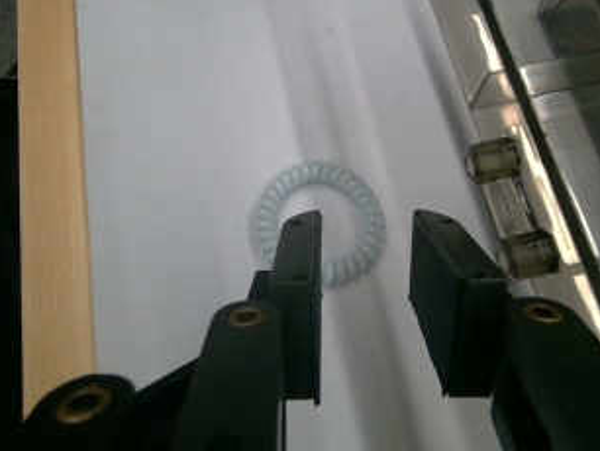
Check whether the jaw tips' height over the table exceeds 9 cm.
Nope

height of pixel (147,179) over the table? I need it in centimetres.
0.0 cm

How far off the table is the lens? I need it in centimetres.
17.3 cm

